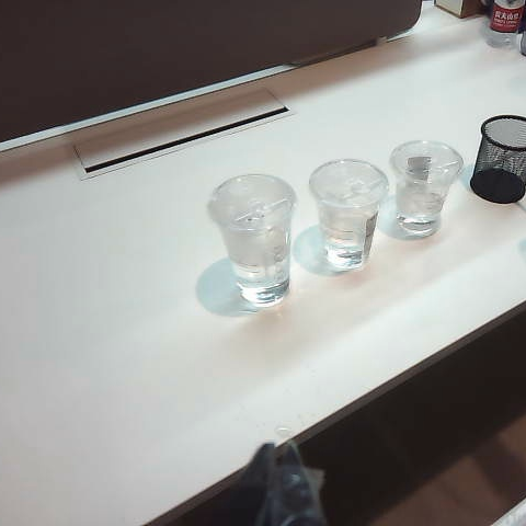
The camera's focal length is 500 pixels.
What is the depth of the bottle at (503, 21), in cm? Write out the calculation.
Physical size: about 6.3 cm
Edges: (490, 19), (519, 25)
Size in pixels = sqrt((519 - 490)^2 + (25 - 19)^2) = 30 px
Distance = focal length * physical size / size in pixels = 500 * 6.3 / 30 = 105.0 cm
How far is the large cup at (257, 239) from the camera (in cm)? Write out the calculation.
Physical size: about 7.6 cm
Edges: (222, 237), (290, 242)
Size in pixels = sqrt((290 - 222)^2 + (242 - 237)^2) = 68 px
Distance = focal length * physical size / size in pixels = 500 * 7.6 / 68 = 55.9 cm
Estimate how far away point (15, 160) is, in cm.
83.4
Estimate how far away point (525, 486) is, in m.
1.333
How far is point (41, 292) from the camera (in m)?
0.641
